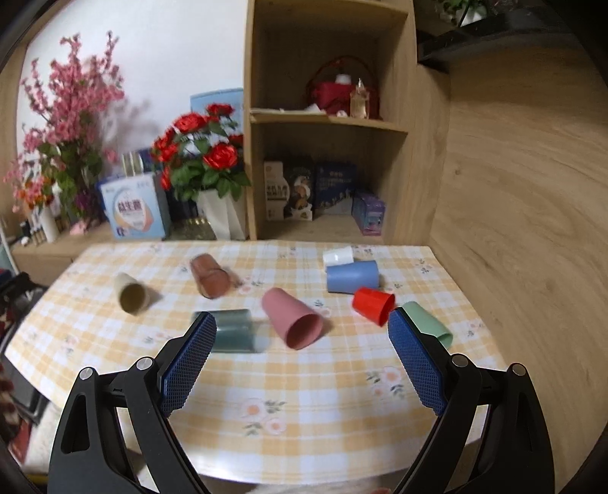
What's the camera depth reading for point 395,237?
0.676m
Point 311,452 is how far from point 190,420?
0.170m
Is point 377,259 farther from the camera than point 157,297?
Yes
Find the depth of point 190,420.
0.240m
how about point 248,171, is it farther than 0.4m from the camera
Yes
